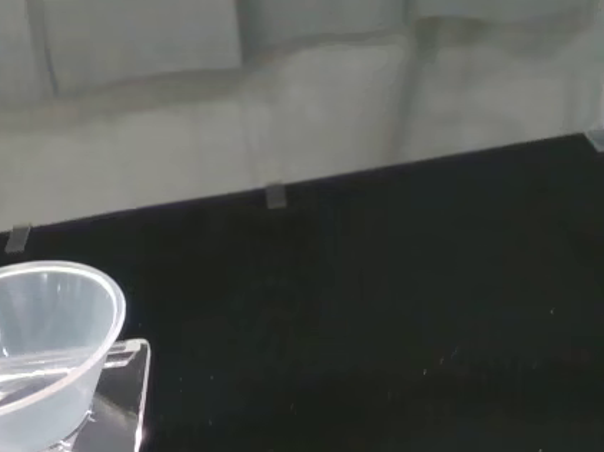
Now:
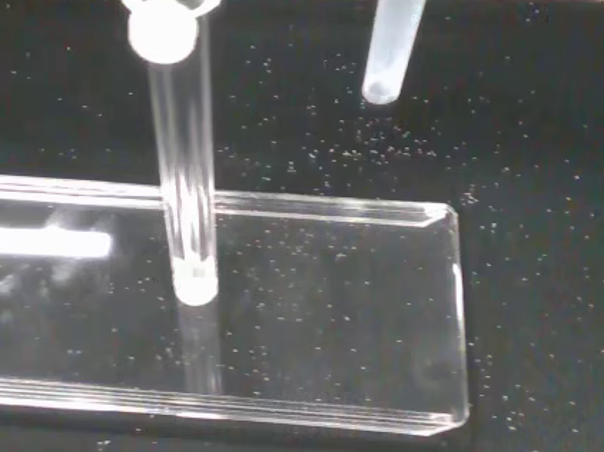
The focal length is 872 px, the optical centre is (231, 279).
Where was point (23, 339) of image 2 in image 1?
out of view
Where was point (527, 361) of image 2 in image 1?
out of view
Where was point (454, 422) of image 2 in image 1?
out of view
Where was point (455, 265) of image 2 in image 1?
out of view
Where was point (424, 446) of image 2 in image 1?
out of view
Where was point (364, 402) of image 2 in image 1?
out of view
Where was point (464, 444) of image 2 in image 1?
out of view
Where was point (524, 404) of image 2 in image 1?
out of view
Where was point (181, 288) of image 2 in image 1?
out of view
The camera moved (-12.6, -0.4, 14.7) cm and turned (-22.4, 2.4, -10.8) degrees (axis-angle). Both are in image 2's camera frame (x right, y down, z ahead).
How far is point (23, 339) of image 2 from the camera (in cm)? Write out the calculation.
Same point in image 1: out of view, so can't triangulate
Depth by eye ≈ 32.2 cm
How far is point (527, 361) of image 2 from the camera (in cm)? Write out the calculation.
Same point in image 1: out of view, so can't triangulate
Depth by eye ≈ 32.1 cm
